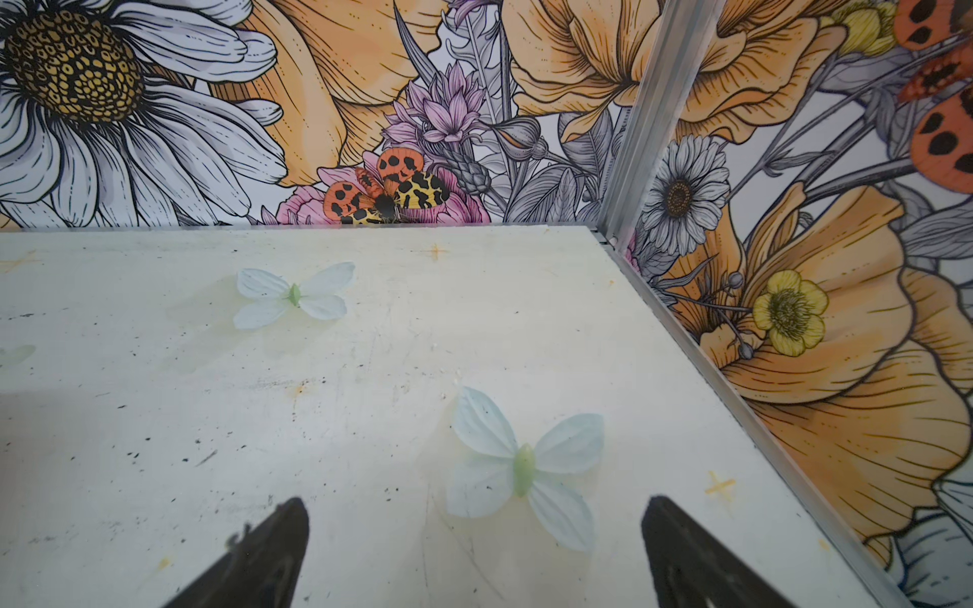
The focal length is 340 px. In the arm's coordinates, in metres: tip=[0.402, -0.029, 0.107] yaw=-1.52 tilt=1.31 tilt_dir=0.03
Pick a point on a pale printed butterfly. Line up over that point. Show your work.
Pale printed butterfly: at (523, 465)
Spot straight below the gripper: (467, 597)
Offset right in the picture: about 0.033 m
Offset up in the picture: about 0.062 m
Picture right, in the arm's axes = (cos(yaw), sin(yaw)) = (cos(-1.52), sin(-1.52)) = (0.051, -0.999)
Picture up, in the arm's axes = (-sin(yaw), cos(yaw)) = (0.999, 0.051)
Move = offset right * picture right + offset up * picture up = 0.033 * (0.051, -0.999) + 0.062 * (0.999, 0.051) = (0.064, -0.030) m
Target = tip + move = (0.402, -0.029) + (0.064, -0.030) = (0.466, -0.059) m
Distance to move = sqrt(0.064^2 + (-0.030)^2) = 0.071 m
Already lined up (within 0.02 m)? 0.071 >= 0.02, so no
